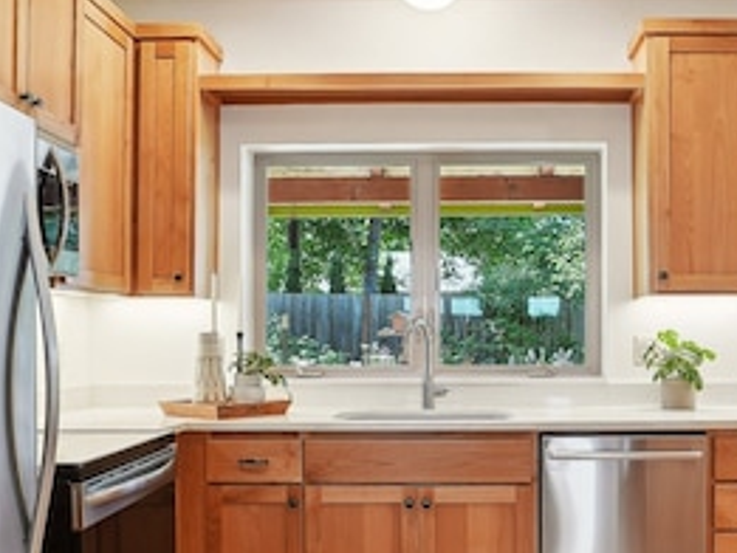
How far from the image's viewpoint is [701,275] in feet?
11.5

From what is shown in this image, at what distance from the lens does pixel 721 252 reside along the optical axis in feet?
11.6

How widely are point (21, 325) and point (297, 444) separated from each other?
1.71m

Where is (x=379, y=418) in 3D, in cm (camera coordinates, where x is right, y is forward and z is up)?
(5, 362, -56)

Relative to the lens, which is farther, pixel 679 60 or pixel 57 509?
pixel 679 60

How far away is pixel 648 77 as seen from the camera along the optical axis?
3.60 metres

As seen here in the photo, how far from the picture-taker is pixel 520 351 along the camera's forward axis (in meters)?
4.05

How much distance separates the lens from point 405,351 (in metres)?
4.12

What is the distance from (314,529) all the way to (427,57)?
2032mm

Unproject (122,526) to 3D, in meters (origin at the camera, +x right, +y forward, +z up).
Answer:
(-0.66, 2.58, -0.68)

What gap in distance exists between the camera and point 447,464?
3.32 m

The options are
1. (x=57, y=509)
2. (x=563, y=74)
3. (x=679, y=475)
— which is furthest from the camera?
(x=563, y=74)

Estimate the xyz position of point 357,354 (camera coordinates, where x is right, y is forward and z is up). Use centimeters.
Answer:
(-4, 414, -35)

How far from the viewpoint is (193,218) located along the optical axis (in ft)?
12.4

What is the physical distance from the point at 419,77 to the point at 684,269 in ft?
4.28

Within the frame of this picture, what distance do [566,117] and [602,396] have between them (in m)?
1.21

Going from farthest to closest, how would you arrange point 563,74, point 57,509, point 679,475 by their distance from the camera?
point 563,74, point 679,475, point 57,509

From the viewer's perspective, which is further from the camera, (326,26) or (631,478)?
(326,26)

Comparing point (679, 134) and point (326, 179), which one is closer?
point (679, 134)

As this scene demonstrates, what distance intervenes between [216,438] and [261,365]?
405mm

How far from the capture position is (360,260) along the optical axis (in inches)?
164

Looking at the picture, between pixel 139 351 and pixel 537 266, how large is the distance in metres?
1.75

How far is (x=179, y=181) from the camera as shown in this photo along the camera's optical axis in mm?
3756
